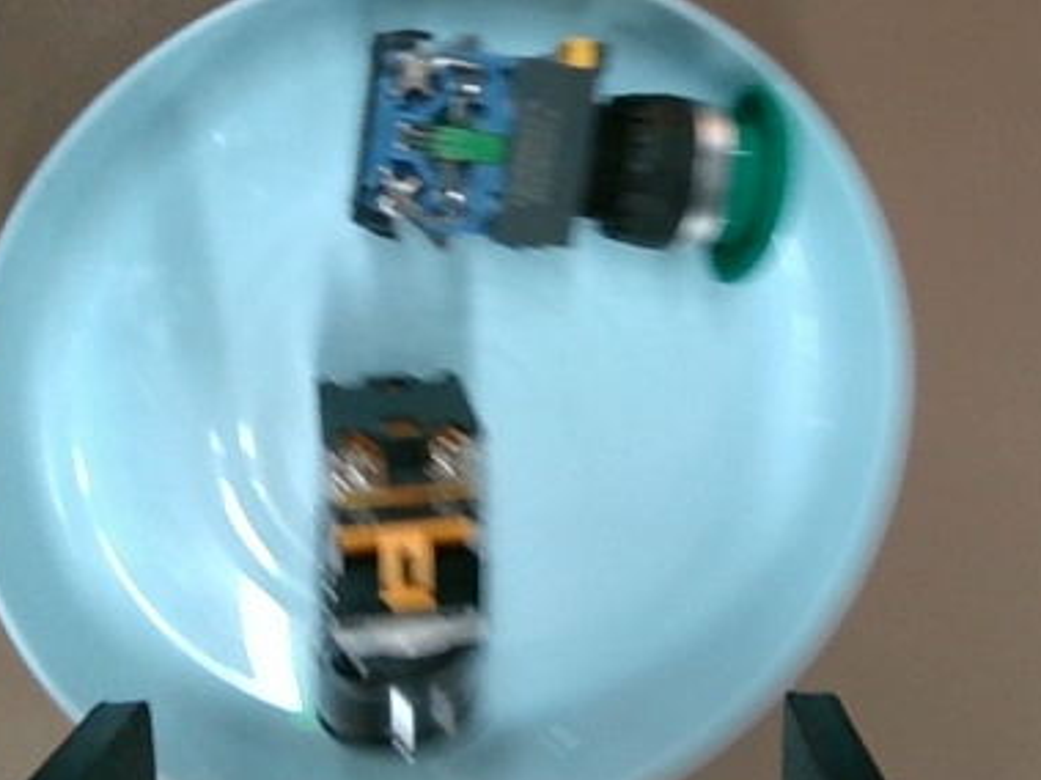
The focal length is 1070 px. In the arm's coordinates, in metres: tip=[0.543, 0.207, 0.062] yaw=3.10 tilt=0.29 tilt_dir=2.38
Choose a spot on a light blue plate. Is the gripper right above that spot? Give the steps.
Light blue plate: pixel (699, 471)
Going straight down, the gripper lands at: (442, 598)
Error right in the picture ≈ 0.063 m
Error up in the picture ≈ 0.004 m
Picture right, in the arm's axes = (cos(yaw), sin(yaw)) = (cos(3.10), sin(3.10)) = (-0.999, 0.042)
Picture up, in the arm's axes = (-sin(yaw), cos(yaw)) = (-0.042, -0.999)
Move = error right * picture right + error up * picture up = 0.063 * (-0.999, 0.042) + 0.004 * (-0.042, -0.999) = (-0.063, -0.001) m
Goal = tip + move = (0.543, 0.207) + (-0.063, -0.001) = (0.480, 0.206) m
Distance to move = sqrt((-0.063)^2 + (-0.001)^2) = 0.063 m
Lined up (within 0.02 m)? 0.063 >= 0.02, so no
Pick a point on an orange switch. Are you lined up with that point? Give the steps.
Orange switch: pixel (396, 553)
Going straight down, the gripper lands at: (442, 598)
Error right in the picture ≈ -0.007 m
Error up in the picture ≈ 0.009 m
Picture right, in the arm's axes = (cos(yaw), sin(yaw)) = (cos(3.10), sin(3.10)) = (-0.999, 0.042)
Picture up, in the arm's axes = (-sin(yaw), cos(yaw)) = (-0.042, -0.999)
Move = error right * picture right + error up * picture up = -0.007 * (-0.999, 0.042) + 0.009 * (-0.042, -0.999) = (0.007, -0.009) m
Goal = tip + move = (0.543, 0.207) + (0.007, -0.009) = (0.550, 0.198) m
Distance to move = sqrt(0.007^2 + (-0.009)^2) = 0.011 m
Lined up (within 0.02 m)? 0.011 < 0.02, so yes
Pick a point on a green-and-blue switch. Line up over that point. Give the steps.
Green-and-blue switch: pixel (534, 163)
Going straight down, the gripper lands at: (442, 598)
Error right in the picture ≈ 0.020 m
Error up in the picture ≈ 0.079 m
Picture right, in the arm's axes = (cos(yaw), sin(yaw)) = (cos(3.10), sin(3.10)) = (-0.999, 0.042)
Picture up, in the arm's axes = (-sin(yaw), cos(yaw)) = (-0.042, -0.999)
Move = error right * picture right + error up * picture up = 0.020 * (-0.999, 0.042) + 0.079 * (-0.042, -0.999) = (-0.023, -0.078) m
Goal = tip + move = (0.543, 0.207) + (-0.023, -0.078) = (0.520, 0.129) m
Distance to move = sqrt((-0.023)^2 + (-0.078)^2) = 0.081 m
Lined up before the move (within 0.02 m)? 0.081 >= 0.02, so no
